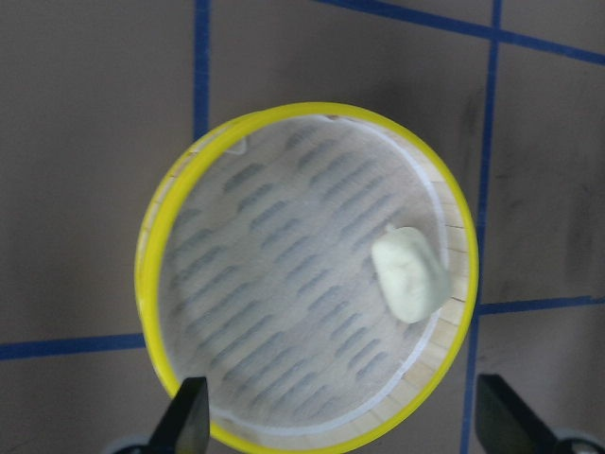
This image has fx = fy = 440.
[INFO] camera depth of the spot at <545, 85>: 40 cm.
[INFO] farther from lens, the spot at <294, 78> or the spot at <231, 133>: The spot at <294, 78>.
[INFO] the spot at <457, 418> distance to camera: 40 cm.
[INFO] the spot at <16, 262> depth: 25 cm.
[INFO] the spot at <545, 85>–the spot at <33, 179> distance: 42 cm.
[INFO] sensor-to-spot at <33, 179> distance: 25 cm.
